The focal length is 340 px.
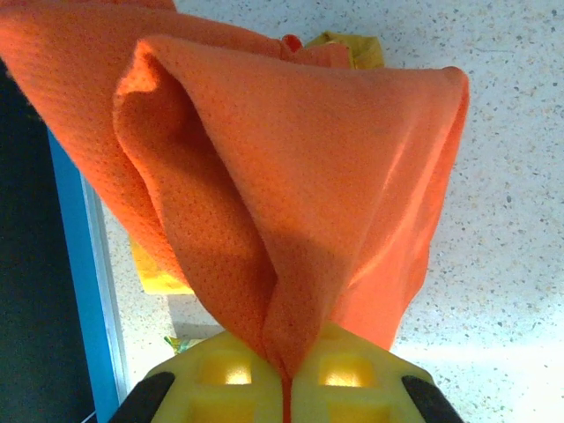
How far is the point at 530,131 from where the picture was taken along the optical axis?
0.873 feet

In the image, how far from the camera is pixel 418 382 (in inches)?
2.38

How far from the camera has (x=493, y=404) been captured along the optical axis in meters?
0.293

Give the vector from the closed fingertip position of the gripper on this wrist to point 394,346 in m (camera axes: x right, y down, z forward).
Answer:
(0.101, 0.089, 0.216)

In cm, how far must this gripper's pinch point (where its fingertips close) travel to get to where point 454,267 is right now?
24.5

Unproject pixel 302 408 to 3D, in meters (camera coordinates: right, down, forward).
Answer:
(0.003, 0.031, 0.054)

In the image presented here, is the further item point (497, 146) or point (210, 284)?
point (497, 146)

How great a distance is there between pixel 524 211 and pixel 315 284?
10.89 inches

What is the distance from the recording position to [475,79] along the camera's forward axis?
0.272m

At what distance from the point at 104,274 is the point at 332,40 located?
13.64 inches

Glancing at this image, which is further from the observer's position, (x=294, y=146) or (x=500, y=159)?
(x=500, y=159)

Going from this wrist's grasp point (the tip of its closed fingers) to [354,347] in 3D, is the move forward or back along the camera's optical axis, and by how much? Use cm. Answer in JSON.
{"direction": "back", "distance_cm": 2.0}

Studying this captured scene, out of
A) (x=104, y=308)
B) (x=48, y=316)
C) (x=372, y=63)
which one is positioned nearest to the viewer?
(x=372, y=63)

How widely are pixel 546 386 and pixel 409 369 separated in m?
0.314

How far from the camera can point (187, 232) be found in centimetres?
7.2

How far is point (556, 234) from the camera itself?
10.58 inches

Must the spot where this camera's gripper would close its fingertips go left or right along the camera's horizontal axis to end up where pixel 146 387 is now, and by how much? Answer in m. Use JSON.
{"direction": "left", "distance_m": 0.025}

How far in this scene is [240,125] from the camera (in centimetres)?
6.7

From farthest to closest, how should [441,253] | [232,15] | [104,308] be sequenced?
[104,308] > [232,15] > [441,253]

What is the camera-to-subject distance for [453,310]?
294 mm

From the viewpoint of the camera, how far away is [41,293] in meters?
0.366

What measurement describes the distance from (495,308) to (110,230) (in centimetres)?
38.5

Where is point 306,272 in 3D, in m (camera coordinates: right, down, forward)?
(0.005, 0.013, 0.070)

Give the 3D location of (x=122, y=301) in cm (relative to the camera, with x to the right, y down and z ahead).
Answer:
(-17.9, 10.1, 38.1)

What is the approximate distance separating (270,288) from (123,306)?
363 mm

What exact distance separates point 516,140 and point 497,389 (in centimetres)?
21.1

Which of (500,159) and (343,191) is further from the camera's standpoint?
(500,159)
